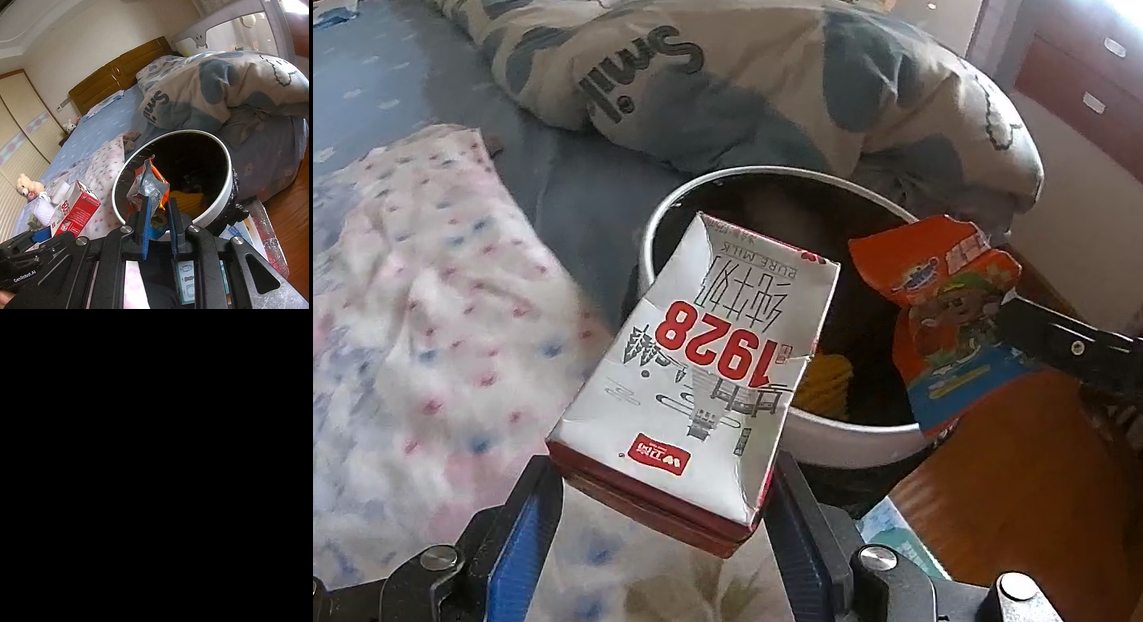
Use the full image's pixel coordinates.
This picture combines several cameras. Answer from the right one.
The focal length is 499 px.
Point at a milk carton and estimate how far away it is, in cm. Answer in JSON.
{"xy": [705, 375], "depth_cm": 11.8}
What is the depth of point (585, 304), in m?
0.251
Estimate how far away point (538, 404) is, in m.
0.205
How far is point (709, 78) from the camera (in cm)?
40.4
